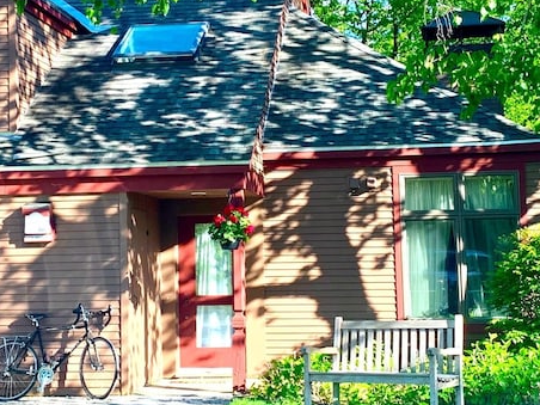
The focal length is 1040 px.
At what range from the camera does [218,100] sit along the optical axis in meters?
13.6

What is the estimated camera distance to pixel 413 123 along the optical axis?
45.5ft

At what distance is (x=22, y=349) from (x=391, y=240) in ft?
16.0

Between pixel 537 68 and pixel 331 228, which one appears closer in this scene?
pixel 537 68

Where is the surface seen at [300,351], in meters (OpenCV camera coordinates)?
(0.39, 1.94, 13.54)

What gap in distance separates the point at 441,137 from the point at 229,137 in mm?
2869

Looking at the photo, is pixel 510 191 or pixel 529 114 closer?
pixel 510 191

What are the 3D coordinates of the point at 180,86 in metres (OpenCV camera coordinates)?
(-1.21, -1.57, 14.02)

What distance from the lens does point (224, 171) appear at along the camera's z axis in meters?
12.1

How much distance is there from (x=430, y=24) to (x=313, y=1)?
1448 cm

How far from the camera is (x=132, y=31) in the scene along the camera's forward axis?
604 inches

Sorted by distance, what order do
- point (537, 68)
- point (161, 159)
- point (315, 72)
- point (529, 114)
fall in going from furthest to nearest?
point (529, 114), point (315, 72), point (161, 159), point (537, 68)

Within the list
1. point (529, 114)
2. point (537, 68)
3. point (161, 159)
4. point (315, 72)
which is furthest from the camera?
point (529, 114)

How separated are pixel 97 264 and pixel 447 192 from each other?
4.64 metres

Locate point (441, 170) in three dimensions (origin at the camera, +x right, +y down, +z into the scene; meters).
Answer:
(2.23, -0.42, 13.56)

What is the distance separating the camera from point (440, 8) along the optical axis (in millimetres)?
11976

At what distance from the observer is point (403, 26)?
92.6 feet

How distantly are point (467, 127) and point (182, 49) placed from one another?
13.4ft

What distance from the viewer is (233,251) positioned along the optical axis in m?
12.4

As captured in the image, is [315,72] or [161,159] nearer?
[161,159]

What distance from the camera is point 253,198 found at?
13924 mm

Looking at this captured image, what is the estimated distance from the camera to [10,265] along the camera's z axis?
12791 mm

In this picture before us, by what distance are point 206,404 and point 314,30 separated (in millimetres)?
6812
